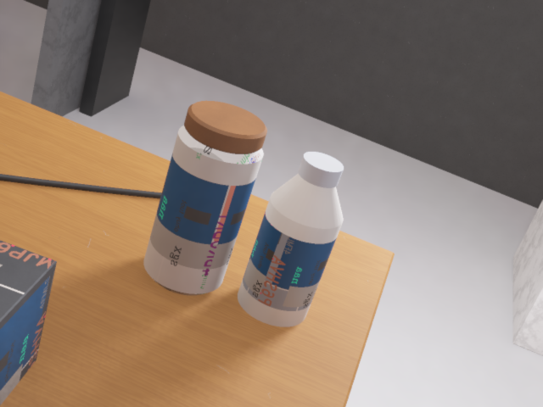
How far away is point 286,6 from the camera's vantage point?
290.2 centimetres

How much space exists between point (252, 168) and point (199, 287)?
0.331ft

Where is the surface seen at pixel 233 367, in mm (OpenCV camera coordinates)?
(-26, 111, 537)

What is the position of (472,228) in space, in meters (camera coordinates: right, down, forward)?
(0.644, 0.080, 2.545)

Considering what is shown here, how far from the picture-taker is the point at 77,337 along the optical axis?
0.517 meters

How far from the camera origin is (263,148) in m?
2.610

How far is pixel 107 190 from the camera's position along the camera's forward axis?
2.264 feet

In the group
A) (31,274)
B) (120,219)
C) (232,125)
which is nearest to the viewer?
(31,274)

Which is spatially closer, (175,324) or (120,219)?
(175,324)

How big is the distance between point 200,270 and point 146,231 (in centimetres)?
9.7

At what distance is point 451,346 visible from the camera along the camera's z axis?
189.3cm

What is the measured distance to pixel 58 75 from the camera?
2.231 metres

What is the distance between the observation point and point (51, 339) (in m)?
0.508

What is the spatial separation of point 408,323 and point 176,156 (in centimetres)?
146.3

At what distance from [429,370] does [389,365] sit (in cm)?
9.8

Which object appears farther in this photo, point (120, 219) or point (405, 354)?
point (405, 354)

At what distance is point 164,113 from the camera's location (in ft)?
8.612

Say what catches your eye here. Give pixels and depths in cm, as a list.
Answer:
- bottle [293, 243]: 56.2 cm
